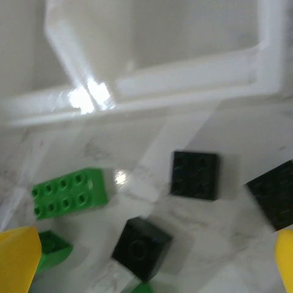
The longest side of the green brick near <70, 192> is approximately 6.4 centimeters.
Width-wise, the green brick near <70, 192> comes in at 3.1 centimeters.
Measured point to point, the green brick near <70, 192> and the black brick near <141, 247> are 7.4 centimeters apart.
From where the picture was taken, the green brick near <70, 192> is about 19.3 centimeters away.
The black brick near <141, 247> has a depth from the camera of 16.3 centimeters.
